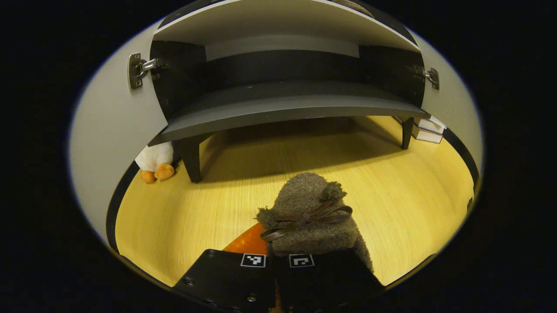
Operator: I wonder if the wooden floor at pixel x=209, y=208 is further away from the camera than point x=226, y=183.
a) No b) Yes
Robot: a)
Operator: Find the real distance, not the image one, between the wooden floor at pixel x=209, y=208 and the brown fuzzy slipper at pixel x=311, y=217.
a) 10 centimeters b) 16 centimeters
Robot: b)
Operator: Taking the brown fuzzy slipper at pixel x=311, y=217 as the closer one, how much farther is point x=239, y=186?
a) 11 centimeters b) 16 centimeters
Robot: a)
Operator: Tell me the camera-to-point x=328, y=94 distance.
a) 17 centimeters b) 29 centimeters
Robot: a)
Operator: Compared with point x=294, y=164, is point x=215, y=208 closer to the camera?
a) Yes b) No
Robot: a)
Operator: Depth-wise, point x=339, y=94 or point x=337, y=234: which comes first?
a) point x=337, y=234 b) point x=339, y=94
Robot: a)
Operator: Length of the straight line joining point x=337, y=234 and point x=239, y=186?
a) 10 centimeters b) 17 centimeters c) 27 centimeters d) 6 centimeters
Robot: b)
